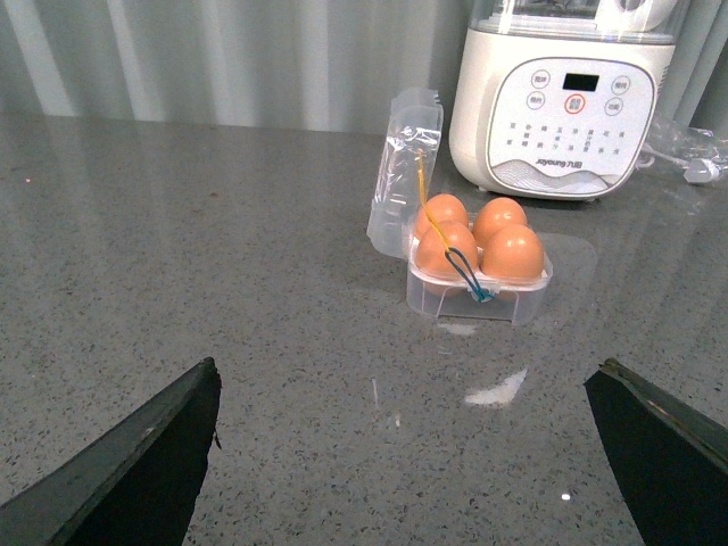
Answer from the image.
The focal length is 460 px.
Say the depth of pixel (287, 389). Report lengths in cm. A rough figure will do. Answer in JSON. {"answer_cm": 26}
Quick one: depth of pixel (216, 174)? Report lengths in cm. A rough figure will do. Answer in JSON. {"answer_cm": 55}
Could you estimate how far pixel (341, 290) is from the camera? Report lengths in cm. A rough figure will do. Answer in JSON. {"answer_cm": 34}
For this image, determine the depth of pixel (436, 349). Report lengths in cm. A rough figure will do. Answer in JSON. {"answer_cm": 29}
I'd like the distance from the camera to pixel (482, 40). Report lengths in cm. A rough figure will do. Answer in JSON. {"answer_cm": 45}
